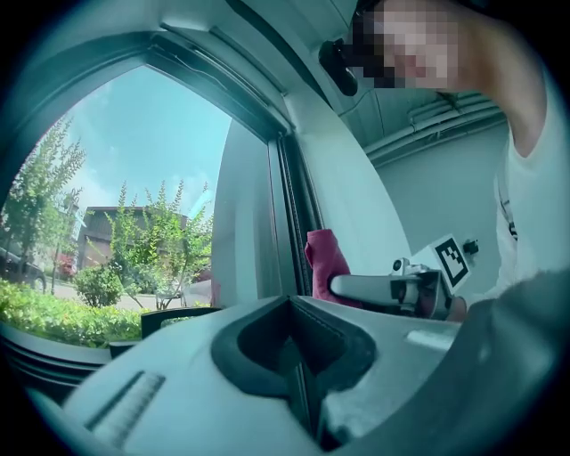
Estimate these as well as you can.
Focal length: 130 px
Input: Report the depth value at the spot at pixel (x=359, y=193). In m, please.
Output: 0.381
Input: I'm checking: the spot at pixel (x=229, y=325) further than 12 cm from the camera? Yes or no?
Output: No.
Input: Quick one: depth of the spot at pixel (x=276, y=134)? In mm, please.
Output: 566
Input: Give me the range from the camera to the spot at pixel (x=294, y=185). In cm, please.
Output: 47.2
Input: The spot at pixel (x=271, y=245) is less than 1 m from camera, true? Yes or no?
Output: Yes.
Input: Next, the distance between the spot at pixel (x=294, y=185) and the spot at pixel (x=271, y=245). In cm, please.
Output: 22.9
